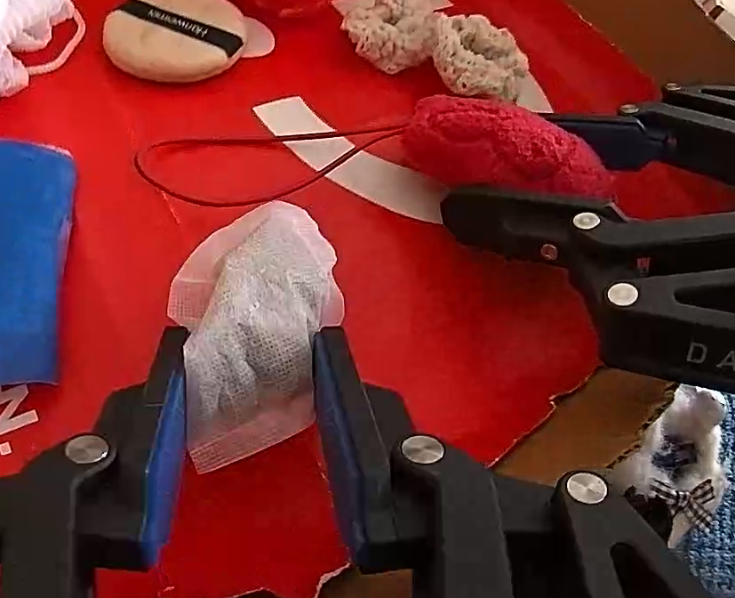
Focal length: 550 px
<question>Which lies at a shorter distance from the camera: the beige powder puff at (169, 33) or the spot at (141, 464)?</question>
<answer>the spot at (141, 464)</answer>
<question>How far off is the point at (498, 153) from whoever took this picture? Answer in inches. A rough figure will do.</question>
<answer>about 6 inches</answer>
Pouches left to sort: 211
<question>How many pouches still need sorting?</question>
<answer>There are 211 pouches left to sort.</answer>
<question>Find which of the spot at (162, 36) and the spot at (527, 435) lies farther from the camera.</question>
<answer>the spot at (162, 36)</answer>
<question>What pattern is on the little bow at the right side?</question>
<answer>Black and white checks</answer>
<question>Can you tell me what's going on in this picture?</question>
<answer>Two black grippers are working over a red surface, one around a white mesh pouch and the other at a fuzzy red object with a cord loop, with a powder puff and other small items nearby.</answer>
